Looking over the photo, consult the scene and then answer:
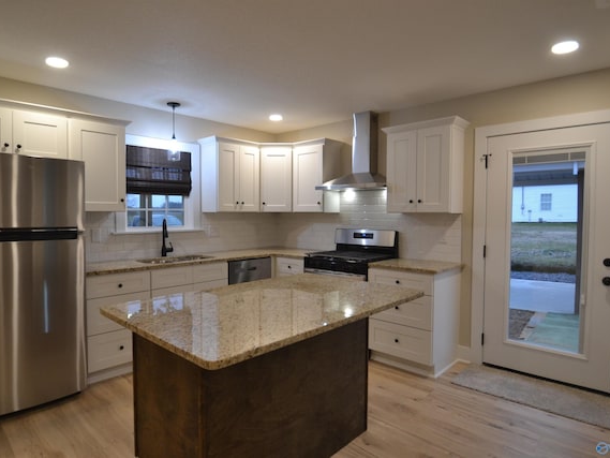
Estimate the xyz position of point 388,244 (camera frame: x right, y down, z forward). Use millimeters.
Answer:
(892, 160, 4126)

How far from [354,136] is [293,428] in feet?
10.2

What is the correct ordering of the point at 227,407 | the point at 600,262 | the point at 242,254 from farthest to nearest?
the point at 242,254
the point at 600,262
the point at 227,407

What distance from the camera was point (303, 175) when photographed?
455 cm

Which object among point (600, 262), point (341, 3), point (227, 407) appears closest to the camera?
point (227, 407)

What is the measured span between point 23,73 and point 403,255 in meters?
3.75

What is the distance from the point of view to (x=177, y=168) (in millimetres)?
4244

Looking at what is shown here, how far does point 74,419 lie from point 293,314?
1.99 m

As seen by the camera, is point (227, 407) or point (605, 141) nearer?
point (227, 407)

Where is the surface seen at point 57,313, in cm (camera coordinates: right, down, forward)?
(-181, 62, 276)

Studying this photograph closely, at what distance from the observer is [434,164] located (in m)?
3.52

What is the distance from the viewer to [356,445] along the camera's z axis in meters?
2.33

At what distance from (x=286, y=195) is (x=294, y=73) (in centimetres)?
184

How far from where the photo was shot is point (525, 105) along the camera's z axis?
3293 mm

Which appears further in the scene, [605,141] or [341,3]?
[605,141]

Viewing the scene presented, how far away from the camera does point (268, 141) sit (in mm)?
5217

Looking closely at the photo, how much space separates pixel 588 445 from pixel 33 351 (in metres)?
3.65

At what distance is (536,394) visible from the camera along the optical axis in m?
2.98

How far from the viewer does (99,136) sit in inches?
129

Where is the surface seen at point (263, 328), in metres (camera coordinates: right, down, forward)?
(-0.16, 0.39, 1.49)

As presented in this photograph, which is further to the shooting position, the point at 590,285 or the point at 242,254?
the point at 242,254

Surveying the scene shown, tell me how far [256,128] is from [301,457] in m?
3.93

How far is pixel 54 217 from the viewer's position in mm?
2722
